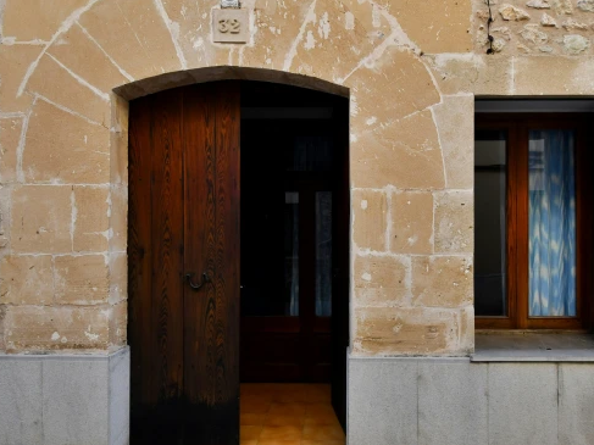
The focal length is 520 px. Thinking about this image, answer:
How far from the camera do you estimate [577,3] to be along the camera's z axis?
11.8ft

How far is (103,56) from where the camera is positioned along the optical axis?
3797mm

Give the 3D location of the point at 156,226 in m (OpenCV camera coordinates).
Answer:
(-1.06, 0.03, 4.08)

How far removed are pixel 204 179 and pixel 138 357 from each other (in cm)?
145

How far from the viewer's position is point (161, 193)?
4087mm

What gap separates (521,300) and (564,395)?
91cm

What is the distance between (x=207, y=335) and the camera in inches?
159

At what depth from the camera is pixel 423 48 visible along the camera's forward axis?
3631 millimetres

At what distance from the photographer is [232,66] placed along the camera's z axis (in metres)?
3.73

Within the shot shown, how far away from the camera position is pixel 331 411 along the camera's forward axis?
189 inches

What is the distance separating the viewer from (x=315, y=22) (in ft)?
12.1

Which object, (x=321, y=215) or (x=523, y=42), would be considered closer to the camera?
(x=523, y=42)

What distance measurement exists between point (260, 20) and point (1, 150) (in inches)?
80.0

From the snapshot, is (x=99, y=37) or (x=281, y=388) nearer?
(x=99, y=37)

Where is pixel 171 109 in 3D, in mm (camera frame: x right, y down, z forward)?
(-953, -865, 4118)

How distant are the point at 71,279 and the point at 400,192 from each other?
2.36m

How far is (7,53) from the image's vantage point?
3.87 metres

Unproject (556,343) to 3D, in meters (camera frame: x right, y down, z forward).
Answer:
(1.99, 0.92, 3.87)

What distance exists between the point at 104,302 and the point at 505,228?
10.3ft

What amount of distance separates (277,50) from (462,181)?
1574 millimetres
